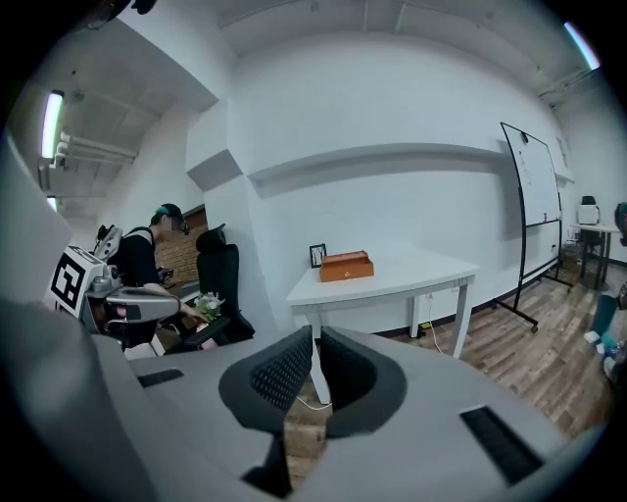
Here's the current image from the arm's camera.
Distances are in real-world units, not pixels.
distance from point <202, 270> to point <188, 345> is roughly 0.688 m
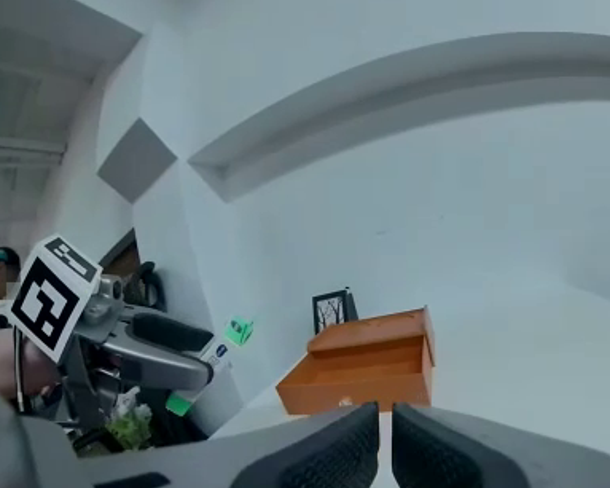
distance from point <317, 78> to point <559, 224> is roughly 0.879 m
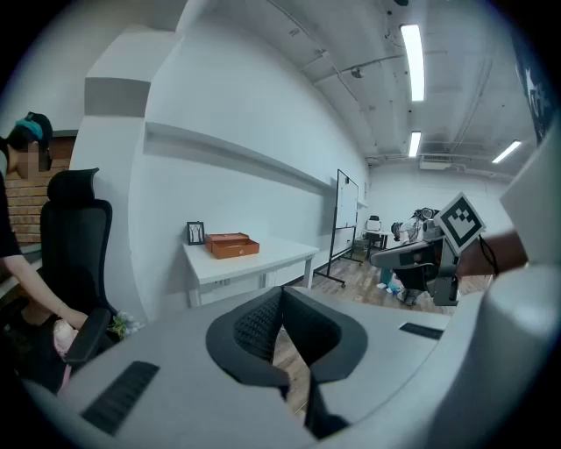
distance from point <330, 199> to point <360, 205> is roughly 2.309 m
